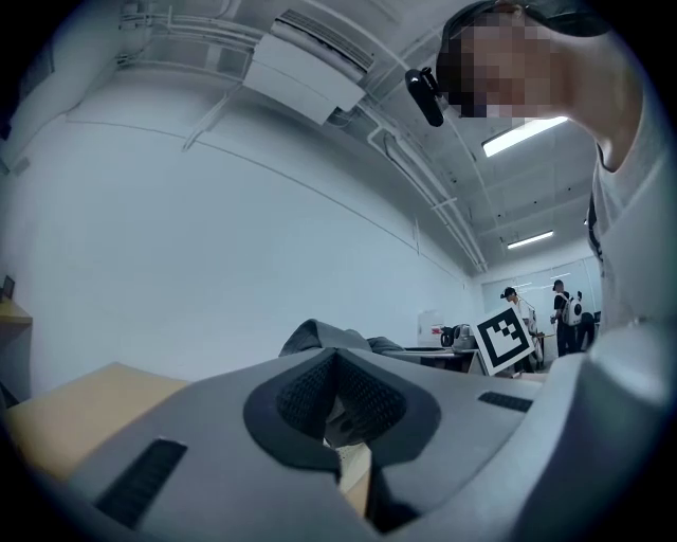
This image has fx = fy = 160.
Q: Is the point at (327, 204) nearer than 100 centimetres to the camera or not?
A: No
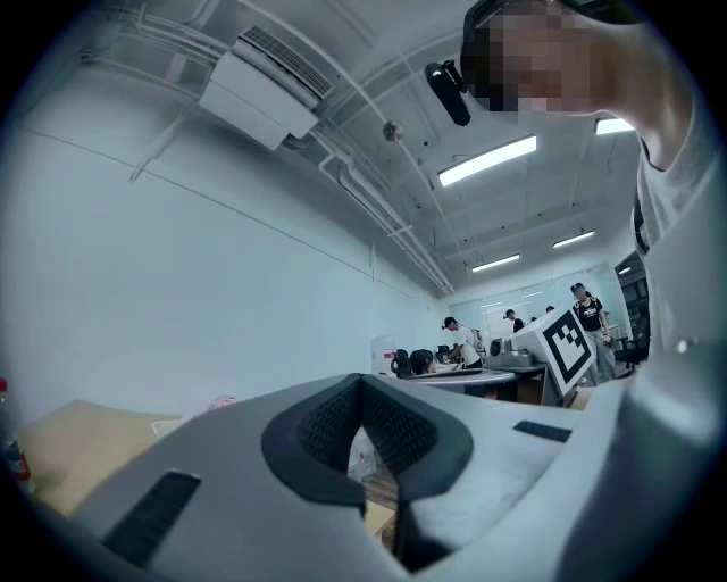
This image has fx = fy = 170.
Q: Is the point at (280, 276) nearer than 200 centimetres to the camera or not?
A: Yes
